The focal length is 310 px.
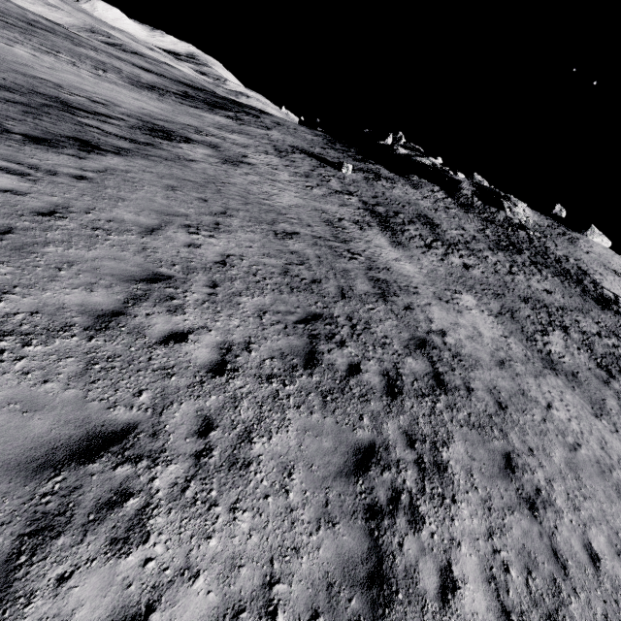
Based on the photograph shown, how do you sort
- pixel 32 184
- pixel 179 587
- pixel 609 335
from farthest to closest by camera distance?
pixel 609 335 > pixel 32 184 > pixel 179 587

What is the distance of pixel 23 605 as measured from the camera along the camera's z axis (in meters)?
2.62

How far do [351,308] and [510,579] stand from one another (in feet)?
23.2

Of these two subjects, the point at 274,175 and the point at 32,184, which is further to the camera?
the point at 274,175

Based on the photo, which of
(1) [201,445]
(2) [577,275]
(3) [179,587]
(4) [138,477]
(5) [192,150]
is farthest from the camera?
(2) [577,275]

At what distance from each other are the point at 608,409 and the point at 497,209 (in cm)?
3964

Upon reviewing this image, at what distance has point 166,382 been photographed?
5.04 m

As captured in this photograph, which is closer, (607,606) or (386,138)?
(607,606)

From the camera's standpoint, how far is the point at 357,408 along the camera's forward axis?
6.55 m

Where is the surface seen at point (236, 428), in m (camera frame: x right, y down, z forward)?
(-1.18, 1.87, 4.94)

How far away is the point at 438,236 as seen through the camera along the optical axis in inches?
1043

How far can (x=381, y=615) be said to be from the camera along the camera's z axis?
3.79 meters

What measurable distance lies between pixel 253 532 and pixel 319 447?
1.77 metres

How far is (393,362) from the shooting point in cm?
860

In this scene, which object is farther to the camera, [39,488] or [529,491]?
[529,491]

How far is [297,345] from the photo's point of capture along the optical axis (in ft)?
24.4

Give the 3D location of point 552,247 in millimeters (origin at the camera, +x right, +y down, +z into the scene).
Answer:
(30749, -7949, 39438)

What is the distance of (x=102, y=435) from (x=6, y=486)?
3.08 ft

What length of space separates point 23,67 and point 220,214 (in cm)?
1651

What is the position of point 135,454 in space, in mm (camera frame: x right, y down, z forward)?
(-2235, 1839, 3963)

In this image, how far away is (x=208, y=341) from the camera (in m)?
6.25

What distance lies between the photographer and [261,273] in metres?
9.65

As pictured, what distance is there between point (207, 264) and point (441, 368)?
25.1 feet
